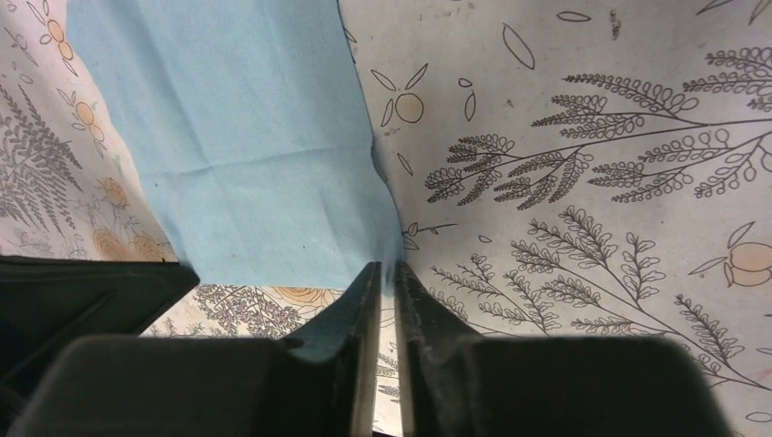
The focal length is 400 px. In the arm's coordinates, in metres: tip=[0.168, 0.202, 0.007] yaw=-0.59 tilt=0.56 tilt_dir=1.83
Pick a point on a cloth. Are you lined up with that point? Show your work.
Cloth: pixel (246, 147)
Going straight down, the gripper lands at: (391, 266)
Gap right in the image ≈ -0.063 m
Gap up in the image ≈ 0.040 m
Image right, in the arm's axes = (cos(yaw), sin(yaw)) = (cos(-0.59), sin(-0.59)) = (0.831, -0.556)
Image up, in the arm's axes = (-sin(yaw), cos(yaw)) = (0.556, 0.831)
Move = gap right × image right + gap up × image up = -0.063 × (0.831, -0.556) + 0.040 × (0.556, 0.831) = (-0.030, 0.068) m
Target = tip + move = (0.168, 0.202) + (-0.030, 0.068) = (0.138, 0.270) m
Length of the move = √((-0.030)² + 0.068²) = 0.074 m
Lined up (within 0.02 m)? 0.074 ≥ 0.02, so no
